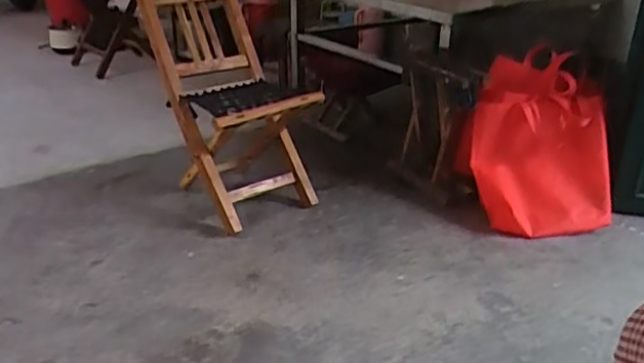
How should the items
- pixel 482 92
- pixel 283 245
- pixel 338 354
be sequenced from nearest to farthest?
pixel 338 354 → pixel 283 245 → pixel 482 92

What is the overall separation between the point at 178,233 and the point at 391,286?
545 mm

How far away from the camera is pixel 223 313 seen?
3.997 feet

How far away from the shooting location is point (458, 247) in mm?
1495

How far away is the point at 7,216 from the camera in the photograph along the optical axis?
149.8 centimetres

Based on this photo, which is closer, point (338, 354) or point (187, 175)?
point (338, 354)

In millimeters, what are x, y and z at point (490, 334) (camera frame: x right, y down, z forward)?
(333, 302, 1198)

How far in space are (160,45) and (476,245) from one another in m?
0.90

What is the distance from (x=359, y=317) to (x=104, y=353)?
1.603 feet

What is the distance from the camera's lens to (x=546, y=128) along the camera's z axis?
65.00 inches

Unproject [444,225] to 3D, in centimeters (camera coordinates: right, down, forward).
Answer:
(32.6, 11.6, 161.8)

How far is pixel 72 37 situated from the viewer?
2619mm

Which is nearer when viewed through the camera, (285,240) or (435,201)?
(285,240)

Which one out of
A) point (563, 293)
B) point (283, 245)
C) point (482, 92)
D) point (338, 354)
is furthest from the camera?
point (482, 92)

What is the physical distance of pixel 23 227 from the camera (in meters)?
1.48

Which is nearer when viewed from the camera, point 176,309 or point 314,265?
point 176,309

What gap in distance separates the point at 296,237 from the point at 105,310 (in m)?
0.49

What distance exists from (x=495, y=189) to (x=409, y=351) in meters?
0.65

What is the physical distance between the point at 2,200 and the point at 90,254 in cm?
34.2

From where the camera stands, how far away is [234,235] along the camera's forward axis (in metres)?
1.50

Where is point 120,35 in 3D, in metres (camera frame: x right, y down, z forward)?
(-0.888, -0.644, 2.678)

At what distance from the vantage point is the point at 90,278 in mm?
1319

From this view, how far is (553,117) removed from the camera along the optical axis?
161.4 cm
